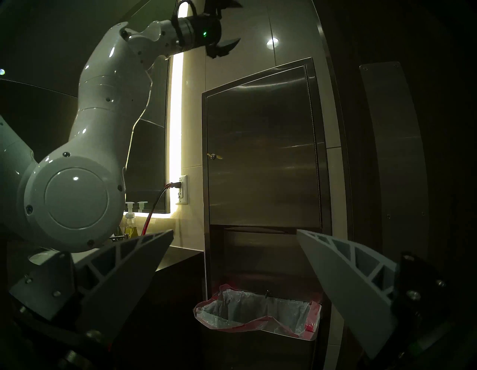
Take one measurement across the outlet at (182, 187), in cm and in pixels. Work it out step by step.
Actual size ~ 11.8 cm
Edges: (182, 175), (182, 204)
Apparent size = 204 - 175 = 29 px
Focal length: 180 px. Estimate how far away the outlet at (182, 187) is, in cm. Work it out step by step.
Depth = focal length * actual size / apparent size = 180 * 11.8 / 29 = 73.2 cm
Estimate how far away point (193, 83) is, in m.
0.749
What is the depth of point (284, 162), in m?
0.546
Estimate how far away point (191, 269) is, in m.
0.611
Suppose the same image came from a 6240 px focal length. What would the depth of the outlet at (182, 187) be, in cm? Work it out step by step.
Depth = focal length * actual size / apparent size = 6240 * 11.8 / 29 = 2539.0 cm
